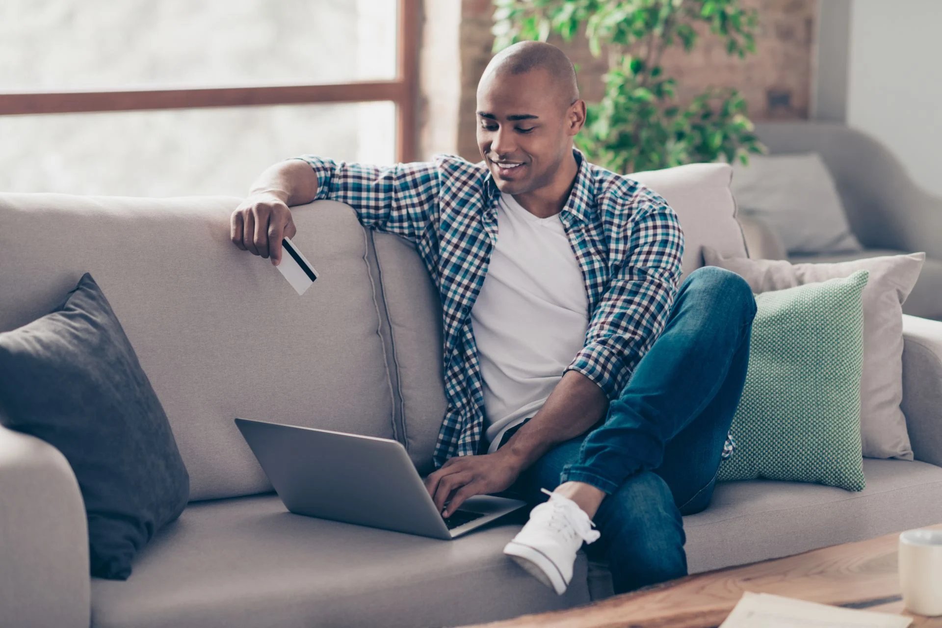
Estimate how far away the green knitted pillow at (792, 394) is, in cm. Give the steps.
Endpoints: (852, 274), (852, 491)
Real size ≈ 35.8 cm
Size in the image = 491 − 274 = 217 px
Focal length ≈ 2330 px
Distance from the camera = focal length × real size / size in the image = 2330 × 35.8 / 217 = 384.4 cm
